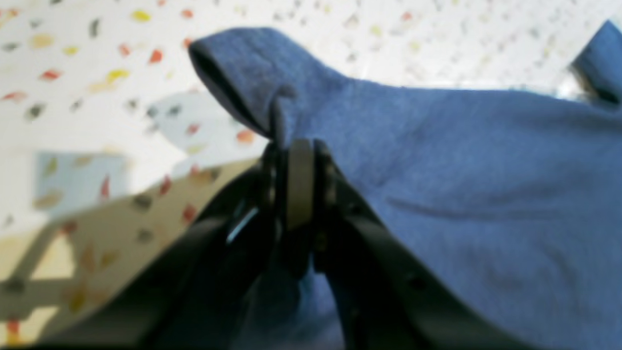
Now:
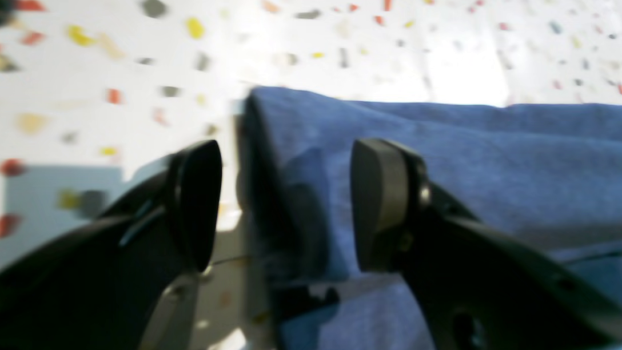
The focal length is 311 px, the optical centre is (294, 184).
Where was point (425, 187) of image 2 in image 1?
on the gripper
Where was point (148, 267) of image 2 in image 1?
on the gripper
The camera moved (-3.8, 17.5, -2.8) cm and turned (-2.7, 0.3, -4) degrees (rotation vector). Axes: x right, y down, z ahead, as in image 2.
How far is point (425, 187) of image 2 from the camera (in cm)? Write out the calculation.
In image 1: it moves with the camera, so can't triangulate
Estimated depth ≈ 8.2 cm
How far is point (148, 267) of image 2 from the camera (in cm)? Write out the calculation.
In image 1: it moves with the camera, so can't triangulate
Estimated depth ≈ 7.8 cm
